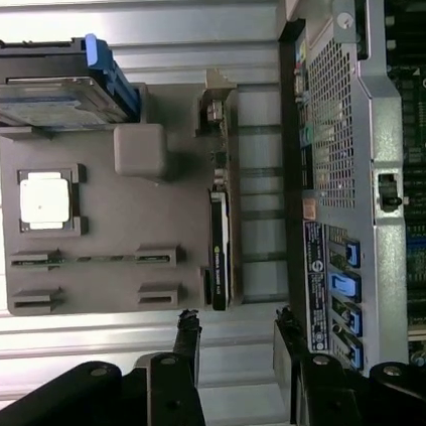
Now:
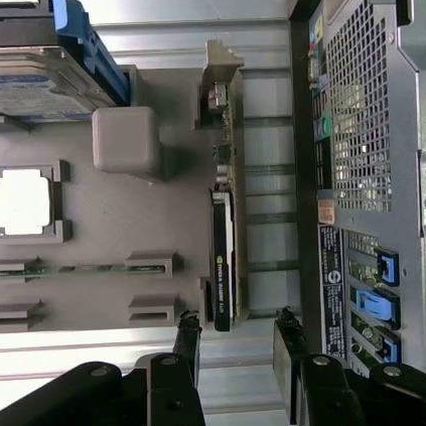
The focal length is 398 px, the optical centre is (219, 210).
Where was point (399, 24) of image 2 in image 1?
[359, 59]
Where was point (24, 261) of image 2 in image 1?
[47, 252]
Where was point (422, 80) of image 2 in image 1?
[374, 105]
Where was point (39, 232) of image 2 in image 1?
[60, 226]
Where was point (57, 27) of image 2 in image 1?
[89, 63]
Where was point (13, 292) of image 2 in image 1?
[37, 279]
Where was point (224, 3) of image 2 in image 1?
[221, 26]
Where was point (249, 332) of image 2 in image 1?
[243, 316]
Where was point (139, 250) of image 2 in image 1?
[146, 242]
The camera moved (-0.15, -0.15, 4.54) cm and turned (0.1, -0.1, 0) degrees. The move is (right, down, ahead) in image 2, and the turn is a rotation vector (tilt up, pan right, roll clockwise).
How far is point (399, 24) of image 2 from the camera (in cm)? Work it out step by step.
In image 1: (359, 59)
Lens distortion: small
Without the rotation = (359, 59) rotated by (-0.1, 0.1, 0) degrees = (360, 60)
Parallax in x = 360 - 399 = -39 px
Pixels from centre = 360 - 219 = 141 px
Depth = (focal length * move right - pixels from centre * move ahead) / parallax = (398 * (-0.15) - 141 * 4.54) / (-39) = (-59.7 - 640.14) / (-39) = -699.84 / (-39) = 17.9 cm
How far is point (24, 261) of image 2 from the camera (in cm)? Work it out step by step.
In image 1: (47, 252)
Lens distortion: small
Without the rotation = (47, 252) rotated by (-0.1, 0.1, 0) degrees = (48, 253)
Parallax in x = 48 - 24 = 24 px
Pixels from centre = 48 - 219 = -171 px
Depth = (focal length * move right - pixels from centre * move ahead) / parallax = (398 * (-0.15) - (-171) * 4.54) / 24 = (-59.7 - (-776.34)) / 24 = 716.64 / 24 = 29.9 cm
